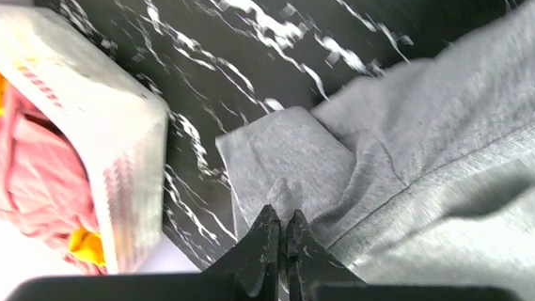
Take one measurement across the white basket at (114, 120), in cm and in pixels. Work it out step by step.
Real size ~ 29.8 cm
Edges: (34, 8), (160, 229)
Size in pixels = sqrt((160 - 34)**2 + (229 - 8)**2) = 254 px
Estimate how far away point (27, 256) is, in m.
0.525
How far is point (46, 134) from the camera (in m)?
0.328
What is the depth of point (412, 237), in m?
0.235
